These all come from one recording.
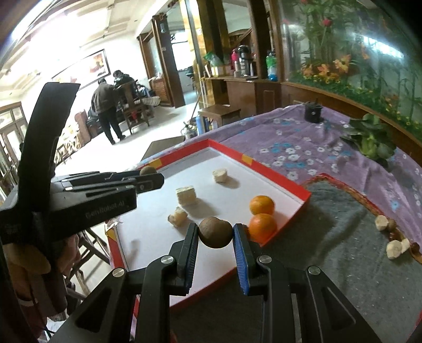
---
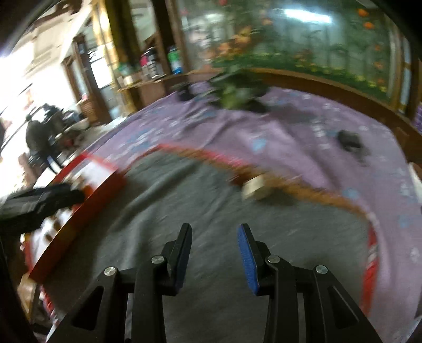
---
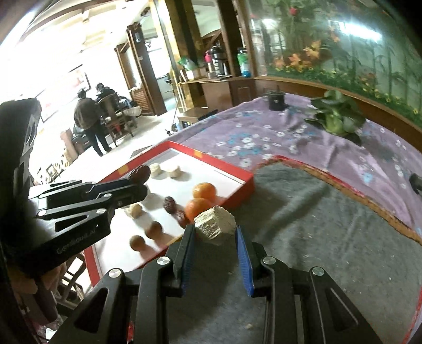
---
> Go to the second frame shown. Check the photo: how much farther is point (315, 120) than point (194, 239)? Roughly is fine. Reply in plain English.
Point (315, 120) is farther from the camera than point (194, 239) by 143 mm.
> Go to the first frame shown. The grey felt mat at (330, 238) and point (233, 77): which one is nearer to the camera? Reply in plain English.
In the depth comparison of the grey felt mat at (330, 238) and point (233, 77), the closer one is the grey felt mat at (330, 238).
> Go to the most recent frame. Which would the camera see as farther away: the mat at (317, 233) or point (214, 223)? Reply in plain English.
Of the mat at (317, 233) and point (214, 223), the one with the larger depth is the mat at (317, 233).
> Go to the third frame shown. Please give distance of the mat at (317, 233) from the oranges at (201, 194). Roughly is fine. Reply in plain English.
The vector from the mat at (317, 233) to the oranges at (201, 194) has a length of 163 mm.
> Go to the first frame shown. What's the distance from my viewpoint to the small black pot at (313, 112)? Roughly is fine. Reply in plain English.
The camera's distance to the small black pot at (313, 112) comes out to 416 mm.
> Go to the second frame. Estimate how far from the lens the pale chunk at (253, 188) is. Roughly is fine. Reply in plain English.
The estimated depth of the pale chunk at (253, 188) from the camera is 175 mm.
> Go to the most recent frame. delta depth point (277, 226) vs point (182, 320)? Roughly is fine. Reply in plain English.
The depth gap between point (182, 320) and the farther point (277, 226) is 68 mm.
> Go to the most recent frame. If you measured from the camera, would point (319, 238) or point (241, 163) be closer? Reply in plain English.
Between point (319, 238) and point (241, 163), the one closer to the camera is point (319, 238).
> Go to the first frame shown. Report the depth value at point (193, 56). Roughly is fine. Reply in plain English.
The z-distance from the camera to point (193, 56) is 1707 mm.
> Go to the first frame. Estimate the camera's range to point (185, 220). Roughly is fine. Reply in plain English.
Relative to the camera, point (185, 220) sits at a depth of 225 mm.
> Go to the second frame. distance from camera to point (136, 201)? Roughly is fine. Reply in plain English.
The distance between the lens and point (136, 201) is 210 mm.
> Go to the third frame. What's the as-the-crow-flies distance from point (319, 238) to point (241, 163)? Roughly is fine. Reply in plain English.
Straight-line distance, point (319, 238) to point (241, 163): 196 mm.
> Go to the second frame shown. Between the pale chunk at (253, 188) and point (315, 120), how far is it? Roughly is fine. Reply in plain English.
Point (315, 120) and the pale chunk at (253, 188) are 291 mm apart.
